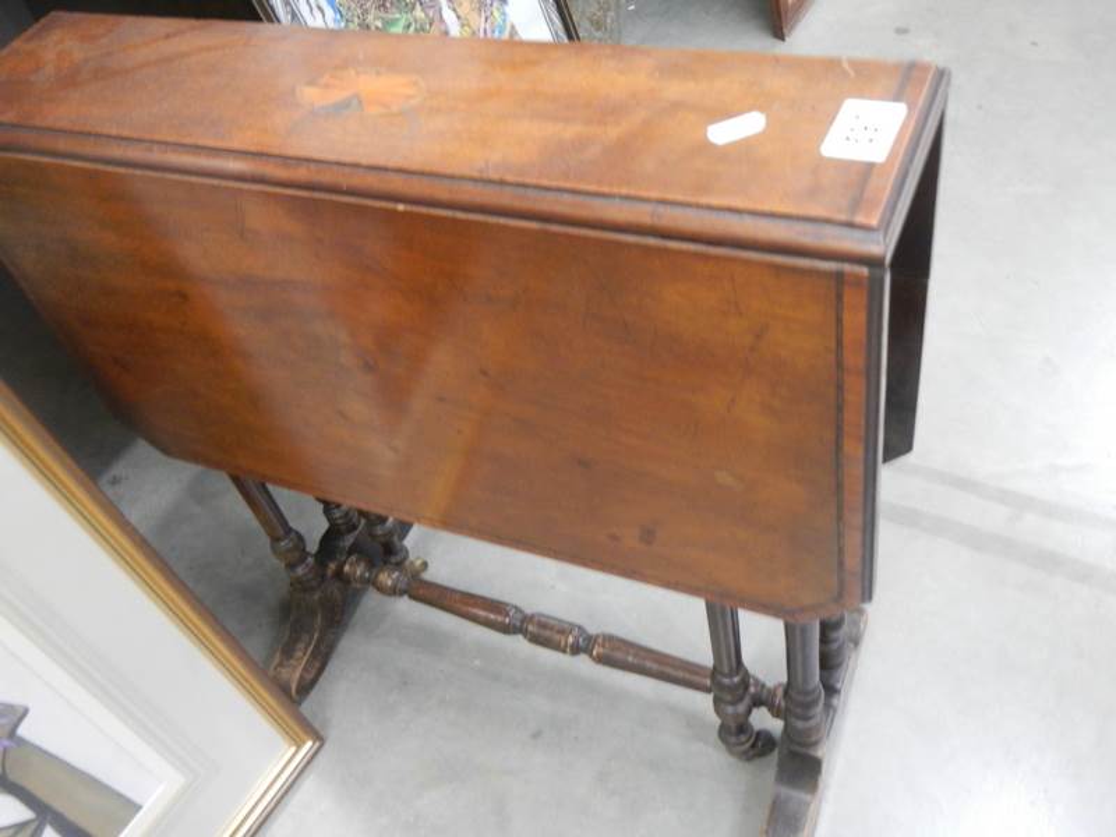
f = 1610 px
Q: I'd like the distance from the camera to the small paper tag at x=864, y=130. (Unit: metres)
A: ~1.063 m
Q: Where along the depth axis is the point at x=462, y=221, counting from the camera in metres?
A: ~1.091 m
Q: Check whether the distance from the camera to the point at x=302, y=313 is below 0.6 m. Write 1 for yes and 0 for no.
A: 0
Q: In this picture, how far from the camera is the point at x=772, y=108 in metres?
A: ~1.099 m
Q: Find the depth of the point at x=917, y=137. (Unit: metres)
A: ~1.057 m
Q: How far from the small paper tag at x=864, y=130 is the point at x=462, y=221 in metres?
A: ~0.274 m
